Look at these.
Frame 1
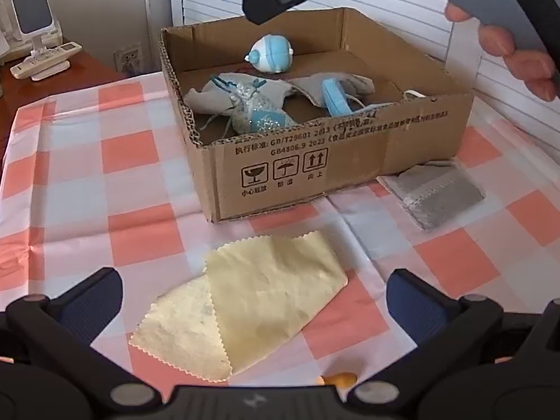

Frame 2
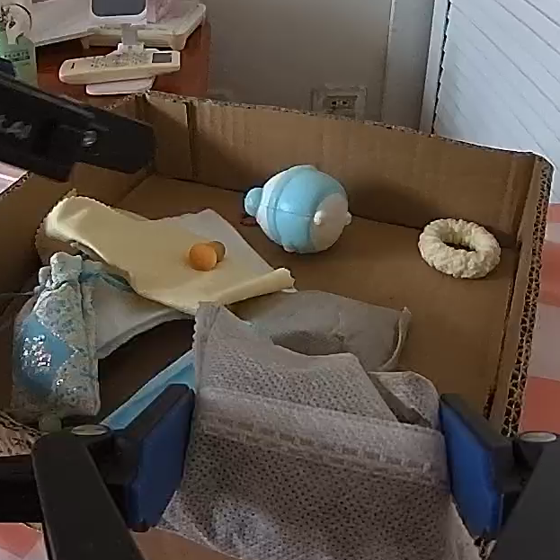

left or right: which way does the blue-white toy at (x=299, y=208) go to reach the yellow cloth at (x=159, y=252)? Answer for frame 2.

left

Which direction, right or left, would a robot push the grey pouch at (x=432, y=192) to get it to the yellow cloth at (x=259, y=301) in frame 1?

left

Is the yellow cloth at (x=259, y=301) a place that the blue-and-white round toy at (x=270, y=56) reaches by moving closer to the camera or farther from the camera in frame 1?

closer

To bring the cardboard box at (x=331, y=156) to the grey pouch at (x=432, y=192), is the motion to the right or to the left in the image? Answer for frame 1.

right

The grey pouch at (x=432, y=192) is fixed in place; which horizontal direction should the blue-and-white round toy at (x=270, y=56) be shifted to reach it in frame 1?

right

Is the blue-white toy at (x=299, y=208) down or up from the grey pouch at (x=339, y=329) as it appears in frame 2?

up

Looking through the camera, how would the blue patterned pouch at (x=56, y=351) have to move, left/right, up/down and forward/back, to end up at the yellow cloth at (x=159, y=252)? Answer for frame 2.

right: 3.0 centimeters; up: 3.9 centimeters; forward: 5.4 centimeters

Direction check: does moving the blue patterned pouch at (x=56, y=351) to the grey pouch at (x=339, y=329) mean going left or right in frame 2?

right

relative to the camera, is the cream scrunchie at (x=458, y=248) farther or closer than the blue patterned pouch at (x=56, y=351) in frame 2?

farther

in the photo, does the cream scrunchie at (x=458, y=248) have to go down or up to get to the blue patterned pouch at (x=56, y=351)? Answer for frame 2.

down

